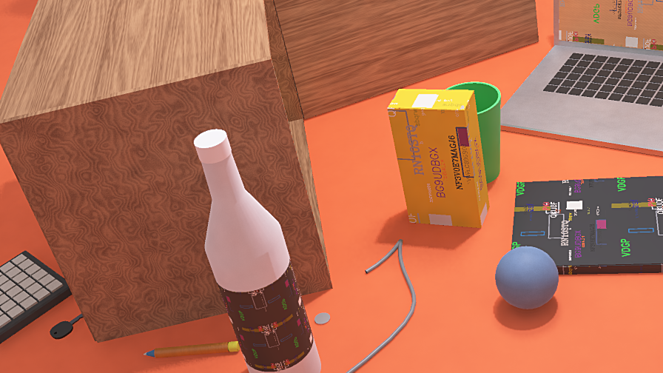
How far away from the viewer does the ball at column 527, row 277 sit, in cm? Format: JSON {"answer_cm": 97.8}
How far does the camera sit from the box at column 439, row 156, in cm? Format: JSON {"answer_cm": 110.3}
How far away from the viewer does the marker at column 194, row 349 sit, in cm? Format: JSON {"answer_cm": 106.0}
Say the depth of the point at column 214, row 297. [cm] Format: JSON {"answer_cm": 110.0}
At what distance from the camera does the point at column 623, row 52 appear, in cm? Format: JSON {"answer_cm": 139.1}
